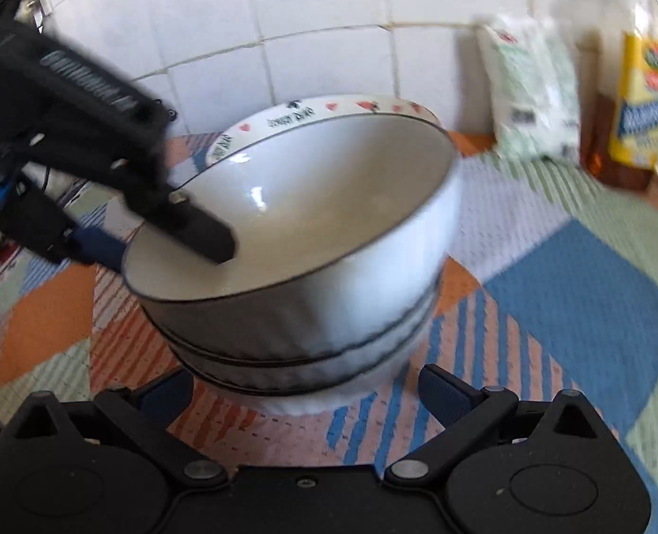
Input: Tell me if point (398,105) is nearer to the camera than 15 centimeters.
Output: no
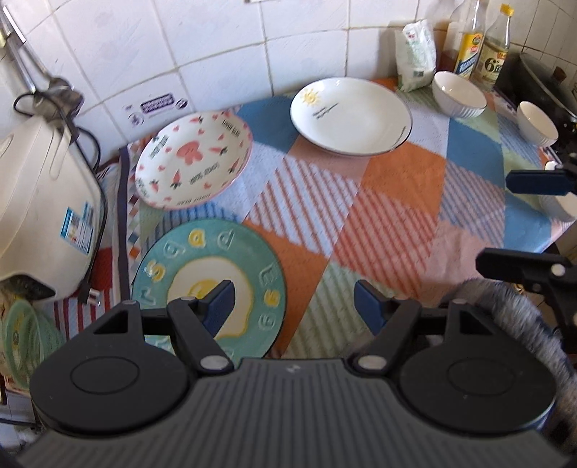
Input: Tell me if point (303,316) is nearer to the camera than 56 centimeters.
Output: yes
